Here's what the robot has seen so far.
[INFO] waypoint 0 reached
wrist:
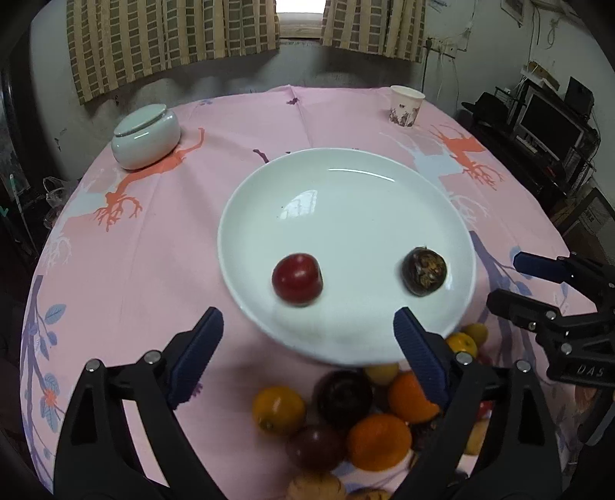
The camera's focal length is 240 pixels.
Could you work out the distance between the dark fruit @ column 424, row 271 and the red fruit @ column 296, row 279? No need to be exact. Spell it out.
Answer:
One hundred ten millimetres.
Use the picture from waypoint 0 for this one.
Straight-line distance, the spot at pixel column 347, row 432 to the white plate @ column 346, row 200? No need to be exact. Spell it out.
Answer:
Two hundred thirty-five millimetres.
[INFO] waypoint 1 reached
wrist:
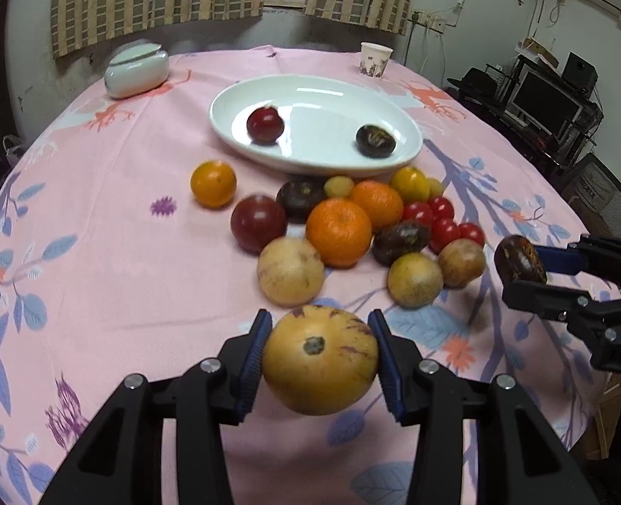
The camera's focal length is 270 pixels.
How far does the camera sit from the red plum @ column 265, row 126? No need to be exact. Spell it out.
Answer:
Two hundred forty-five millimetres.
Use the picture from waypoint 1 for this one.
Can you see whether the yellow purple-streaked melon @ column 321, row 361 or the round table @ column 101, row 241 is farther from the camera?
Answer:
The round table.
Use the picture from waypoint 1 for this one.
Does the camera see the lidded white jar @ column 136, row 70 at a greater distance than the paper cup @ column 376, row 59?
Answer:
No.
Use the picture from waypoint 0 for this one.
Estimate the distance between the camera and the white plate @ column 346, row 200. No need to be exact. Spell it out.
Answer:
Two hundred seventy-two millimetres.
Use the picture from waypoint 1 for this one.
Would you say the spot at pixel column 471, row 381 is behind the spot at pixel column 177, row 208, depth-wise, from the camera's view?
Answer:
No.
